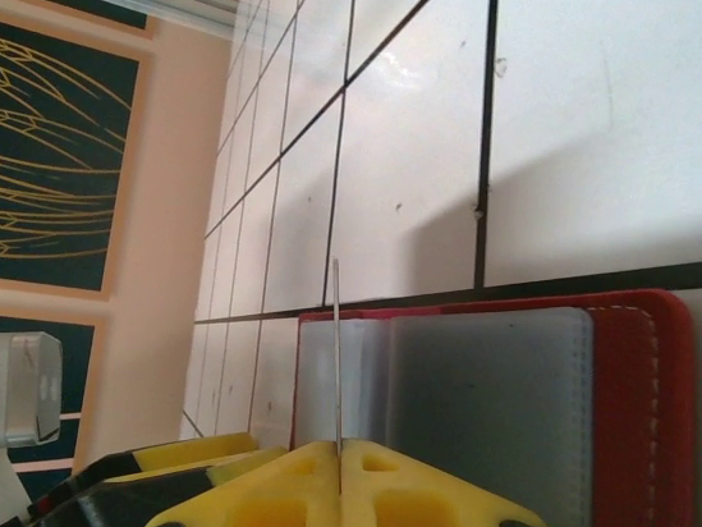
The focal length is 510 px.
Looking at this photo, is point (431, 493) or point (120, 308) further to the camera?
point (120, 308)

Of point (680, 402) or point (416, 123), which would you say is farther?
point (416, 123)

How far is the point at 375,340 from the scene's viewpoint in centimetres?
14.2

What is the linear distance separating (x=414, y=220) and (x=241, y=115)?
0.381 m

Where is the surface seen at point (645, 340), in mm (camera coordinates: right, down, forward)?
(42, 11, 74)

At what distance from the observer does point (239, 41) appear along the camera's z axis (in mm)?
574

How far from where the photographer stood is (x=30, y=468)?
54.9 centimetres

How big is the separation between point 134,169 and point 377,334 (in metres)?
0.585

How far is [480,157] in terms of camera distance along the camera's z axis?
12.7 centimetres

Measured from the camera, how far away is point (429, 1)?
166mm

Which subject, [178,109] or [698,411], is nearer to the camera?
[698,411]

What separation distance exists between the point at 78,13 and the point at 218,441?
0.618 meters

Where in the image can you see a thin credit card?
[338,354]

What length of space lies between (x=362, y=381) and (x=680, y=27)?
106 millimetres

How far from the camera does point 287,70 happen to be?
333mm

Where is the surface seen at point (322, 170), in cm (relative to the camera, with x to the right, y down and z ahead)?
(-1.3, -4.3, 23.7)

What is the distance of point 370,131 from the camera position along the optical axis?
193mm

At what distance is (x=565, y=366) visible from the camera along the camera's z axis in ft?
0.270
